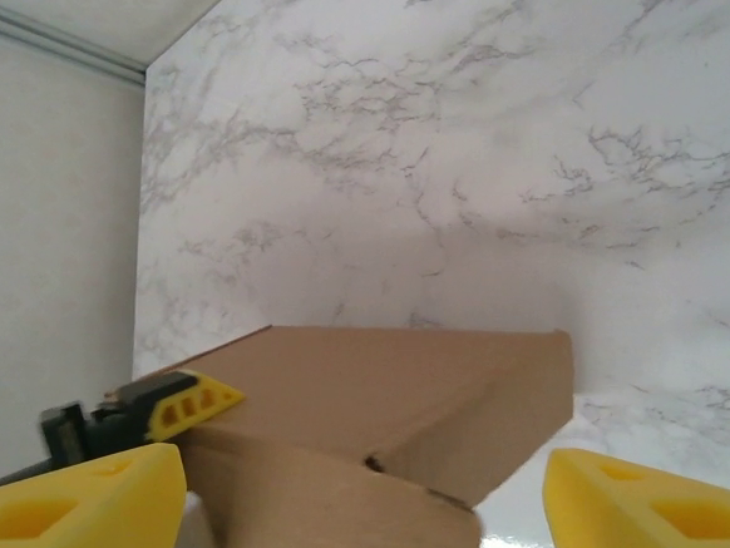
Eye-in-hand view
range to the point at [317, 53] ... 50.5 cm
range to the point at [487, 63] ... 36.5 cm
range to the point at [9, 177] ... 71.4 cm
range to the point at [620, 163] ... 29.5 cm
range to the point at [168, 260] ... 70.1 cm
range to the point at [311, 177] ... 49.5 cm
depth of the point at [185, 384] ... 25.1 cm
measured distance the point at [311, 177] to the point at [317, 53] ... 13.0 cm
